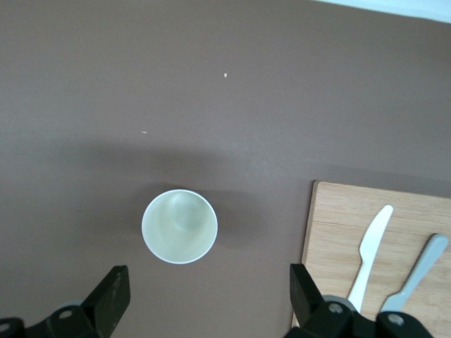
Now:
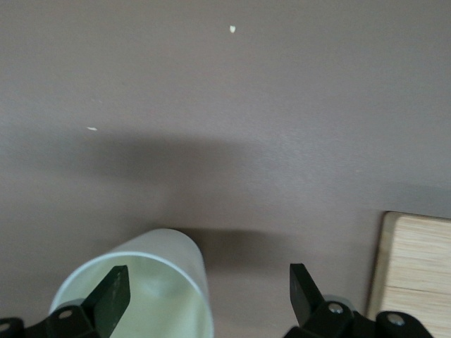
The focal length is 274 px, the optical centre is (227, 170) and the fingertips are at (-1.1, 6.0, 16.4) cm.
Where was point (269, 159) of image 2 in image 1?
[247, 150]
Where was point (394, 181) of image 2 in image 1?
[319, 162]
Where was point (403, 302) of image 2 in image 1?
[321, 230]
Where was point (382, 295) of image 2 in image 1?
[311, 226]
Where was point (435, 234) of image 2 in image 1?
[339, 191]
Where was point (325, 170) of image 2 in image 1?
[279, 156]
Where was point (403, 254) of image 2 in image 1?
[321, 203]
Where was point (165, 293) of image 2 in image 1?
[186, 227]
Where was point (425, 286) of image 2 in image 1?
[334, 221]
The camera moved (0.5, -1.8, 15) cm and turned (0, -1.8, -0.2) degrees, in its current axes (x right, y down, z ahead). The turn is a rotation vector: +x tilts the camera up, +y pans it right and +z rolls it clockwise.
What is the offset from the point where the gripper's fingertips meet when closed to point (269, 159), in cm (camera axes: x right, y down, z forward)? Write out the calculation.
Same point in image 1: (247, 150)
Lens distortion: small, but the point shifts too little to triangulate reliably
Depth ≈ 20.5 cm
Right of the camera = (x - centre x) · depth / focal length = (269 - 227) · 20.5 / 274 = 3.1 cm
Down from the camera = (y - centre y) · depth / focal length = (159 - 170) · 20.5 / 274 = -0.8 cm
From the fingertips = (right, down, depth) - fingertips = (3.1, -0.8, 20.5) - (-1.1, 6.0, 16.4) = (4.2, -6.8, 4.1) cm
Is that point where the fingertips would close? no
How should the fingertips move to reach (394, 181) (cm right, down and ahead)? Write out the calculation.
Same point in image 1: (319, 162)
Lens distortion: small
Without the rotation = (319, 162) rotated by (0, 1.8, 0.2) degrees = (329, 162)
Parallax in x = 329 - 394 = -65 px
Pixels from centre = 329 - 227 = 102 px
Depth = (focal length · move right - pixels from centre · move ahead) / parallax = (274 · 0.5 - 102 · 15) / (-65) = (137 - 1530) / (-65) = -1393 / (-65) = 21.4 cm
Right of the camera ≈ 13.3 cm
Down from the camera ≈ 0.9 cm
From the fingertips = (right, down, depth) - fingertips = (13.3, 0.9, 21.4) - (-1.1, 6.0, 16.4) = (14.4, -5.1, 5.0) cm
Is that point where the fingertips would close? no
